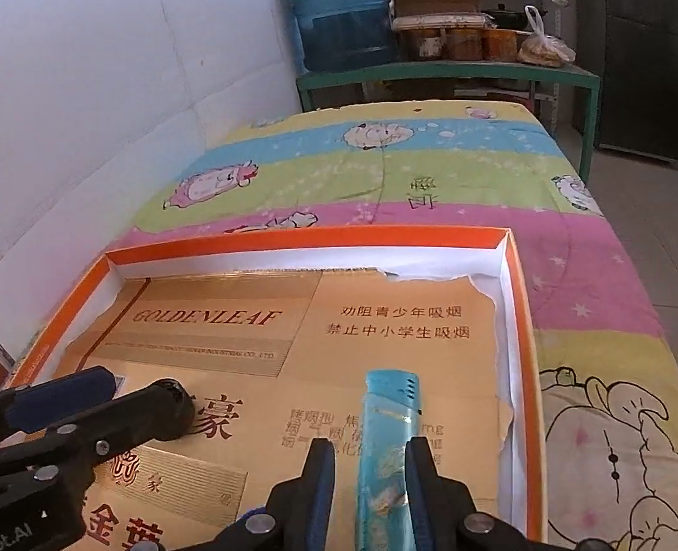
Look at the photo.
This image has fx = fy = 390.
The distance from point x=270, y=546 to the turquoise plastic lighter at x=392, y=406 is 88 millimeters.
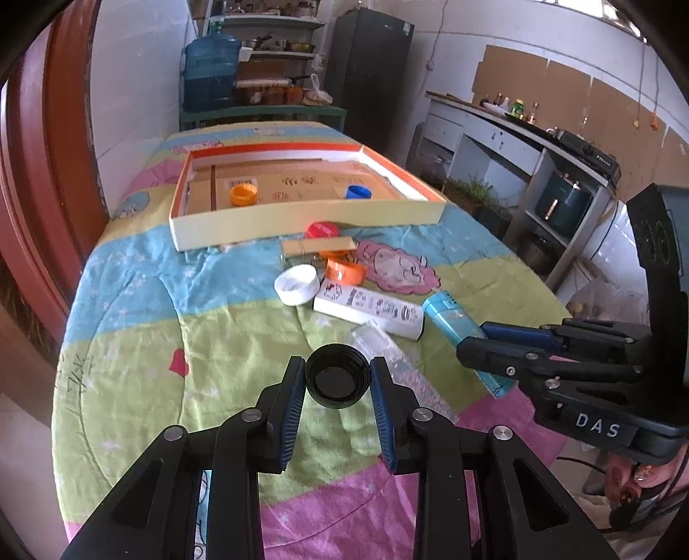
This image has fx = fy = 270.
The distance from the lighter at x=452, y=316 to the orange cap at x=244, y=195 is 250 millimeters.
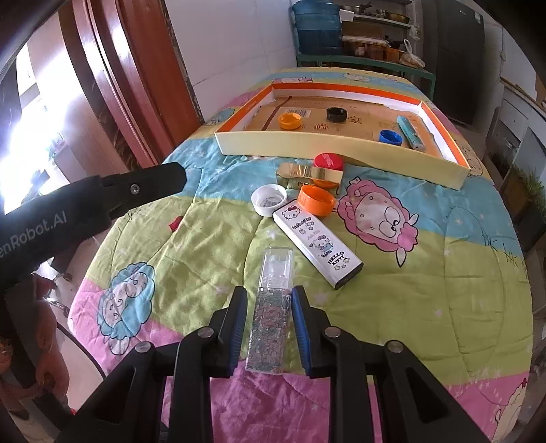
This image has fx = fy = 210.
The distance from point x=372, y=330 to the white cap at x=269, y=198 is 131 millimeters.
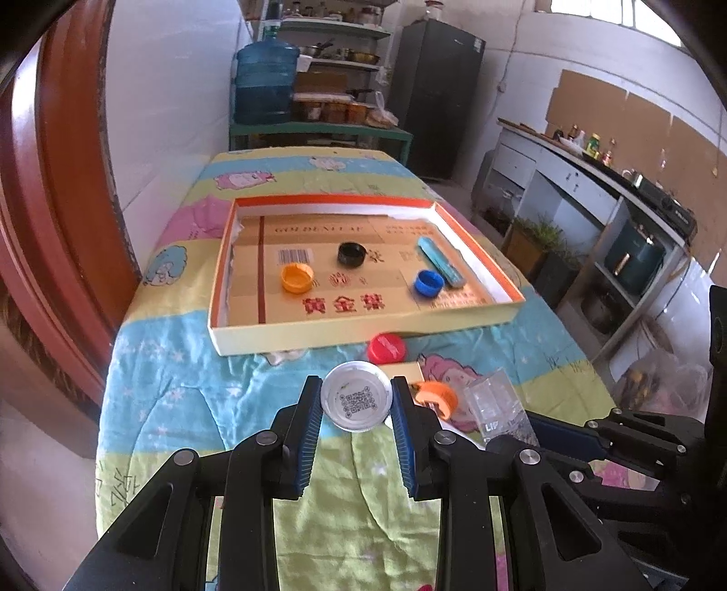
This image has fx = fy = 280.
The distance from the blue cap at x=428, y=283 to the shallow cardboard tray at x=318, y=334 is 146 millimeters.
